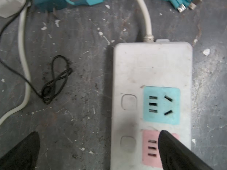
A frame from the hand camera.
Input: Give me the side offset to the power strip near 151,65, measured from the fingertips.
[a] left 6 cm [b] right 6 cm
Output: [b] right 6 cm
Input: in my own camera frame should I move up or down so I'm pointing straight at the power strip near 151,65
[a] up [b] down
Output: [a] up
Input: How far should I advance the hand so its fingertips are level with the power strip near 151,65?
[a] 4 cm [b] 8 cm [c] 5 cm [d] 11 cm
Output: [c] 5 cm
